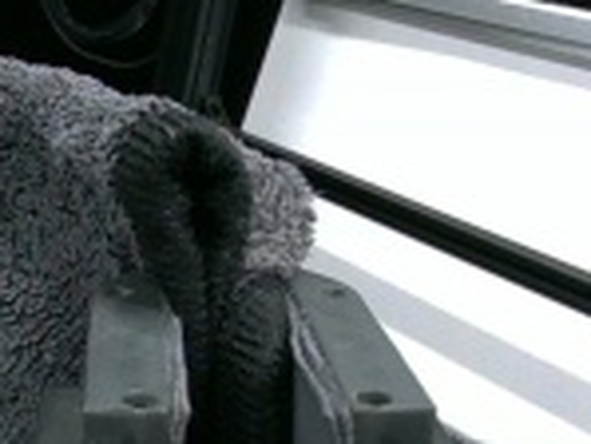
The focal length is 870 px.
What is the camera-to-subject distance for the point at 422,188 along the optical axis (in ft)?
4.788

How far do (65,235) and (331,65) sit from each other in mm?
1460

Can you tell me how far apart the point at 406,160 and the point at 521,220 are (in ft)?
0.697

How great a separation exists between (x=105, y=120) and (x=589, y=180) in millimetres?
1277

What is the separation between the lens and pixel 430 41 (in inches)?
56.40

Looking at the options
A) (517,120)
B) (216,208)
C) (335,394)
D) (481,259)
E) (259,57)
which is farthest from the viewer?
(259,57)

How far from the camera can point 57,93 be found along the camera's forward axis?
123 mm

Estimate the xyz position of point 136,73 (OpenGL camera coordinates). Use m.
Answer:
(-0.261, 0.243, -1.407)

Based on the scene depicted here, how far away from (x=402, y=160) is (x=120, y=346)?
1.409 meters

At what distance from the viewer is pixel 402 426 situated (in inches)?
3.11

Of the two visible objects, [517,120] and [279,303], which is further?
[517,120]

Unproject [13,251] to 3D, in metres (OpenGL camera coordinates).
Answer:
(-0.043, -0.004, -0.126)

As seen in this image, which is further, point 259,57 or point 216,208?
point 259,57

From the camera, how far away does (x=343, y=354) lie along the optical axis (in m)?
0.088

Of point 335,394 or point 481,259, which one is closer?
point 335,394

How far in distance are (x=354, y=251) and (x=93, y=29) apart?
592mm

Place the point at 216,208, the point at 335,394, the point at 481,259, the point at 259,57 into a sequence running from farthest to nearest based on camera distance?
1. the point at 259,57
2. the point at 481,259
3. the point at 216,208
4. the point at 335,394

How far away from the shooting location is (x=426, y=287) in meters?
1.485

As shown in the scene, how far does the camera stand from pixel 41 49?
1336mm

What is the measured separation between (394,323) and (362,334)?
4.772 feet

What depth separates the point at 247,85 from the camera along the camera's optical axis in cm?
157.5

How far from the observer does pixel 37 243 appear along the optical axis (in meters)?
0.121

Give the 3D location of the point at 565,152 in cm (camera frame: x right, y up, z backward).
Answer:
(37.5, 9.6, -132.2)
